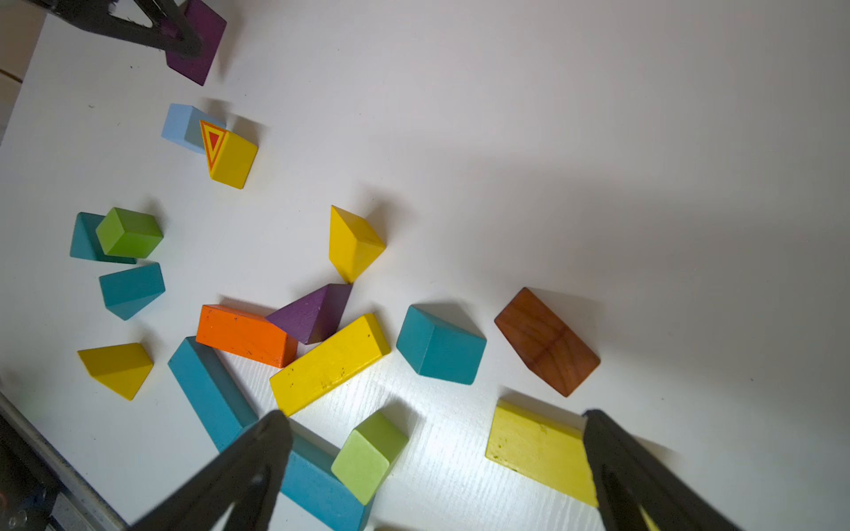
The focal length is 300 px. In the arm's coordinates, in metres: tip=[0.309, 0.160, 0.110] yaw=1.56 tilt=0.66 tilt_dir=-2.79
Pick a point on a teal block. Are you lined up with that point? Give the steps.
Teal block: at (438, 347)
Going straight down, the gripper lands at: (472, 370)
Gap right in the image ~ -0.017 m
Gap up in the image ~ 0.014 m
Image right, in the arm's axes = (cos(yaw), sin(yaw)) = (cos(1.56), sin(1.56)) = (0.011, 1.000)
Image up, in the arm's axes = (-sin(yaw), cos(yaw)) = (-1.000, 0.011)
Move = gap right * image right + gap up * image up = -0.017 * (0.011, 1.000) + 0.014 * (-1.000, 0.011) = (-0.014, -0.017) m
Goal = tip + move = (0.309, 0.160) + (-0.014, -0.017) = (0.295, 0.143) m
Distance to move = sqrt((-0.014)**2 + (-0.017)**2) = 0.022 m
Lined up (within 0.02 m)? 0.022 >= 0.02, so no
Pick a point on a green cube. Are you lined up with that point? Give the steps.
Green cube: at (128, 231)
Going straight down, the gripper lands at: (472, 370)
Gap right in the image ~ -0.297 m
Gap up in the image ~ 0.095 m
Image right, in the arm's axes = (cos(yaw), sin(yaw)) = (cos(1.56), sin(1.56)) = (0.011, 1.000)
Image up, in the arm's axes = (-sin(yaw), cos(yaw)) = (-1.000, 0.011)
Move = gap right * image right + gap up * image up = -0.297 * (0.011, 1.000) + 0.095 * (-1.000, 0.011) = (-0.098, -0.296) m
Goal = tip + move = (0.309, 0.160) + (-0.098, -0.296) = (0.211, -0.136) m
Distance to move = sqrt((-0.098)**2 + (-0.296)**2) = 0.312 m
Lined up (within 0.02 m)? 0.312 >= 0.02, so no
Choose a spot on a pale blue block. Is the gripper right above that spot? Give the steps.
Pale blue block: at (181, 129)
Going straight down, the gripper lands at: (472, 370)
Gap right in the image ~ -0.244 m
Gap up in the image ~ 0.174 m
Image right, in the arm's axes = (cos(yaw), sin(yaw)) = (cos(1.56), sin(1.56)) = (0.011, 1.000)
Image up, in the arm's axes = (-sin(yaw), cos(yaw)) = (-1.000, 0.011)
Move = gap right * image right + gap up * image up = -0.244 * (0.011, 1.000) + 0.174 * (-1.000, 0.011) = (-0.177, -0.242) m
Goal = tip + move = (0.309, 0.160) + (-0.177, -0.242) = (0.132, -0.082) m
Distance to move = sqrt((-0.177)**2 + (-0.242)**2) = 0.300 m
Lined up (within 0.02 m)? 0.300 >= 0.02, so no
